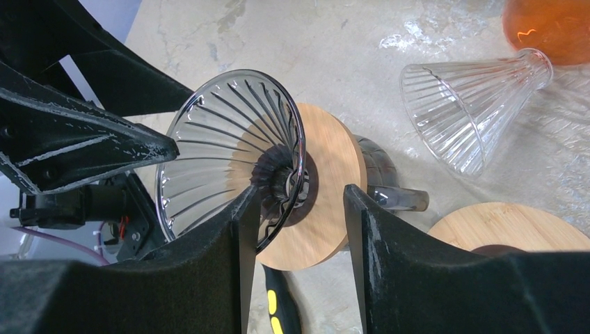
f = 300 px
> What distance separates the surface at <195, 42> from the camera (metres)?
0.477 m
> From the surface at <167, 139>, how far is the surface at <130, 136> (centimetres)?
1.9 cm
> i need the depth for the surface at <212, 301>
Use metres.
0.076 m
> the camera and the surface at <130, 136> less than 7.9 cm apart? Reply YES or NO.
NO
